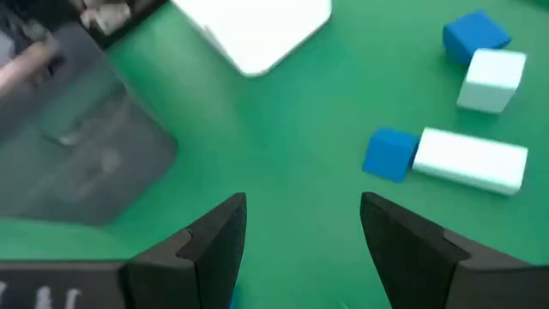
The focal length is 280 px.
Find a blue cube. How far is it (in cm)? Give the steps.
Position in the image: (390, 154)
Opposite edges: (382, 177), (397, 130)
Span in the image = √((397 - 382)² + (177 - 130)²) = 49 px
True span ≈ 3.6 cm
Distance from the camera = focal length · true span / span in the image = 280 · 3.6 / 49 = 20.6 cm
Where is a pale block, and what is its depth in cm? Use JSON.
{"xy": [491, 79], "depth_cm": 18.3}
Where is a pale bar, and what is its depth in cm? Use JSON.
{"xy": [472, 160], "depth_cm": 17.7}
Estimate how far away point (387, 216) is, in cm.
8.4
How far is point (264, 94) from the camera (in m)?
0.277
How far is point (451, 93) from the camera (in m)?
0.217
